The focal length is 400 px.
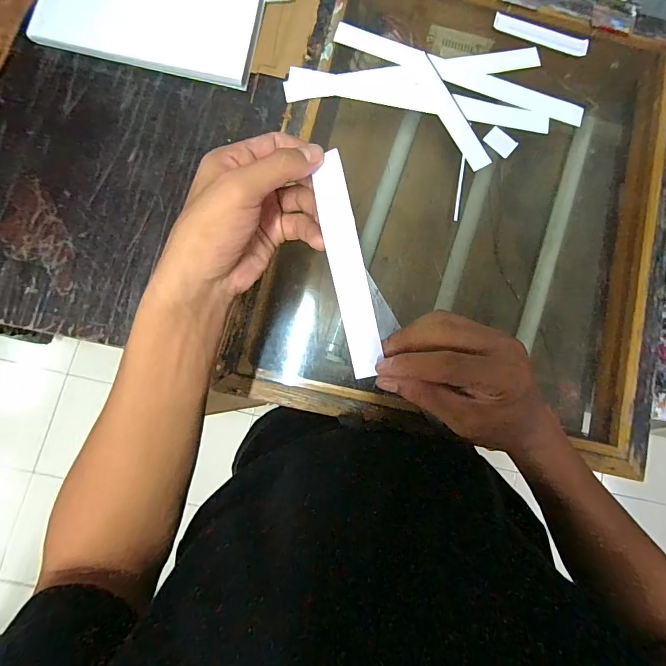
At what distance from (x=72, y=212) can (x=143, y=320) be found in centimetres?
47.6

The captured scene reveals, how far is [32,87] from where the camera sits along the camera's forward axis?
23.97 inches

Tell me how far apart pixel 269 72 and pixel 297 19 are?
0.349 ft

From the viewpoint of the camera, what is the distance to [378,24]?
54.2 centimetres

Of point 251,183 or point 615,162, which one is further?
point 615,162

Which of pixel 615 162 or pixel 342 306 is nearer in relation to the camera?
pixel 342 306

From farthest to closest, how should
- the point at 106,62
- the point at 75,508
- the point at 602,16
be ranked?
the point at 106,62
the point at 602,16
the point at 75,508

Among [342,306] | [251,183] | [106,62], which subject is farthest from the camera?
[106,62]

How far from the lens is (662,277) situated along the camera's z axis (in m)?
0.45

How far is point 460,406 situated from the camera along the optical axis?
0.895 feet

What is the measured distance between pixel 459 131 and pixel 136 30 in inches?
21.97

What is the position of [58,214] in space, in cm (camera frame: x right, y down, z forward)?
(-40.2, -18.2, 61.0)

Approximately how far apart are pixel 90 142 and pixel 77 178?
5.9cm

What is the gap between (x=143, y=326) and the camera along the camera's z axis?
0.26m

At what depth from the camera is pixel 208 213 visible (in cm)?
23.1

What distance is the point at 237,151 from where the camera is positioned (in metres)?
0.26

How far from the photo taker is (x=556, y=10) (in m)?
0.45

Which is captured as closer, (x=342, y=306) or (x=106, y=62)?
(x=342, y=306)

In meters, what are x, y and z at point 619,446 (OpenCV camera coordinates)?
(0.335, 0.128, 0.449)

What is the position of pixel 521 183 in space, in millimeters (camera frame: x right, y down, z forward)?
(300, -239, 576)

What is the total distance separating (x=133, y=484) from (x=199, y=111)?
0.56 metres

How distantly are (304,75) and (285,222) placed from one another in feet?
0.93

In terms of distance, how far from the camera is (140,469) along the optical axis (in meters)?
0.29
